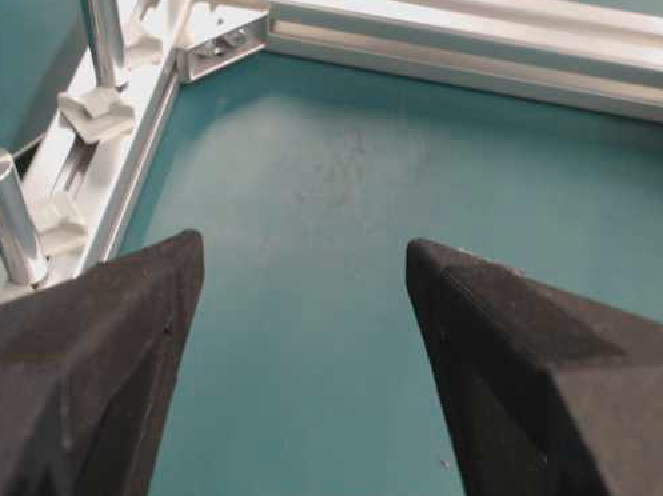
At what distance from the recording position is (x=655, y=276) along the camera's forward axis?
30.6 cm

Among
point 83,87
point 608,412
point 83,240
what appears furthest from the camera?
point 83,87

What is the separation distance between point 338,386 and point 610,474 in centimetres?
19.7

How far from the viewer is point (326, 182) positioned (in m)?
0.312

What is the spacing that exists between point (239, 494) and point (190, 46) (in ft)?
0.528

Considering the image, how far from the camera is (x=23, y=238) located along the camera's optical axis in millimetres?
225

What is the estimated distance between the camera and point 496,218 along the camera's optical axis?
312 millimetres

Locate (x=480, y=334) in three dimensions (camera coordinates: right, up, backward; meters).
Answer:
(0.020, -0.012, -0.116)

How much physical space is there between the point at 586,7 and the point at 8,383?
11.76 inches

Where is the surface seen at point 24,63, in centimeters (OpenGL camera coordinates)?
(-12.0, 7.2, -32.5)

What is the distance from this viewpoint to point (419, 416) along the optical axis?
26.6 centimetres

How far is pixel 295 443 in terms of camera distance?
0.843ft

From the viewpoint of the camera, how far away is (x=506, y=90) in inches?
13.48

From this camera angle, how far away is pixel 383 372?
27.3 cm

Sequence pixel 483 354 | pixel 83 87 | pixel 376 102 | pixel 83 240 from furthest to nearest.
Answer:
pixel 376 102, pixel 83 87, pixel 83 240, pixel 483 354

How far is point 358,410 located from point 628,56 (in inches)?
6.71

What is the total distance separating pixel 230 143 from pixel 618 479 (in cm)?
25.6

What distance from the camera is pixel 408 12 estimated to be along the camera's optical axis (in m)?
0.325

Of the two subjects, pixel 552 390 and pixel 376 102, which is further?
pixel 376 102

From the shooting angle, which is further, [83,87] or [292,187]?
[292,187]

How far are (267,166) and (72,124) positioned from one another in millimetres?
74

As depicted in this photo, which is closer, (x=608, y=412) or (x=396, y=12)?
(x=608, y=412)

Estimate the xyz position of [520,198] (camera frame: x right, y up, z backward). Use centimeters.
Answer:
(7.0, 1.9, -31.8)
